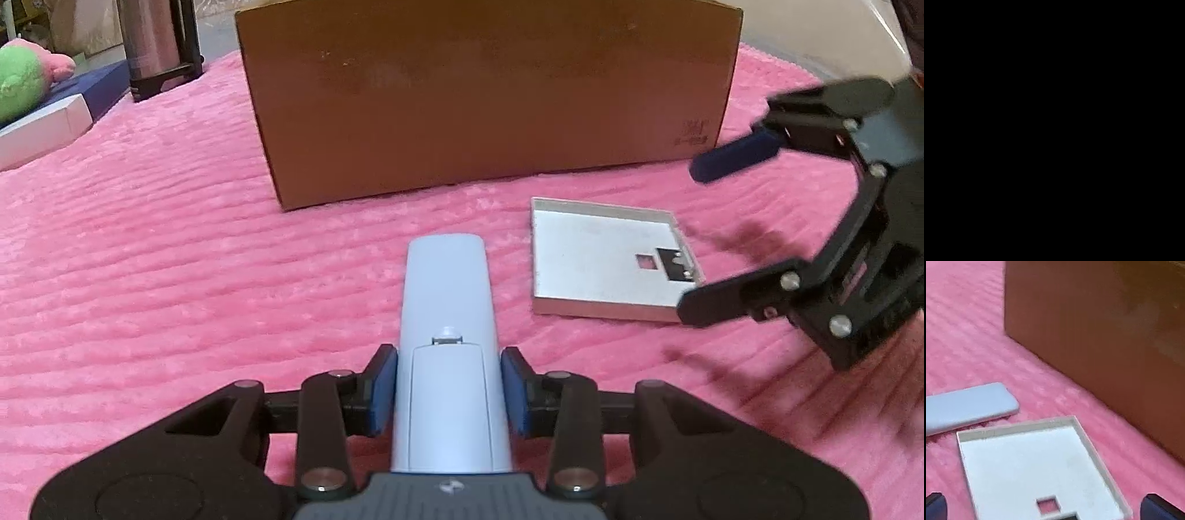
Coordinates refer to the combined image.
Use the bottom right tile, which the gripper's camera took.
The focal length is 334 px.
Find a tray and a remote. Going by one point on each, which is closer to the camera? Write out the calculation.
Tray: at (1036, 471), depth: about 20.6 cm
Remote: at (965, 404), depth: about 23.5 cm
Depths: 20.6 < 23.5
Answer: tray
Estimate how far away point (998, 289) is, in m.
0.44
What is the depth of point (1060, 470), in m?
0.21
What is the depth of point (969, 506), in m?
0.18
